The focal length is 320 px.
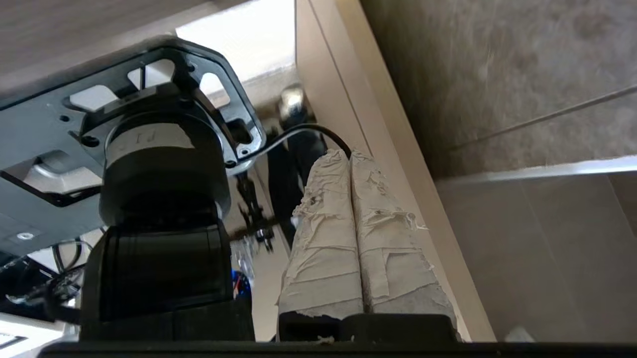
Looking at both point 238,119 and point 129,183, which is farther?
point 238,119

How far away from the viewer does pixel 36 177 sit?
0.994ft

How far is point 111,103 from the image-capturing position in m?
0.25

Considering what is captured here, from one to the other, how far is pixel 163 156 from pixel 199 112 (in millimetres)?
57

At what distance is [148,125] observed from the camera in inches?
9.34

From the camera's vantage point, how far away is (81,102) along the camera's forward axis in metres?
0.25

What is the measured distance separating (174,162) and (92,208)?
0.647ft

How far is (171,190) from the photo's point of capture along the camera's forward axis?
8.39 inches

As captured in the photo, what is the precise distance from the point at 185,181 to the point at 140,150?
3.9 cm

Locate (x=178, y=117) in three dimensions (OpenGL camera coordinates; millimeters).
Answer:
(-111, 49, -251)

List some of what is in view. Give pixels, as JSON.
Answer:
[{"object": "black cable", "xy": [331, 134]}]

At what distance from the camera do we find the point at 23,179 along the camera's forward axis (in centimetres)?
30.1

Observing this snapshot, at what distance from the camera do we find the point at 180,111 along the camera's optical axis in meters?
0.25

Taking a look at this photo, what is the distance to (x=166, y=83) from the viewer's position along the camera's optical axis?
0.25 metres

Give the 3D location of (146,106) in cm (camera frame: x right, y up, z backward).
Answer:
(-13.4, 5.7, -24.6)

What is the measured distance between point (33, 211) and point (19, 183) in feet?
0.15

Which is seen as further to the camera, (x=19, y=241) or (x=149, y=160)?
(x=19, y=241)
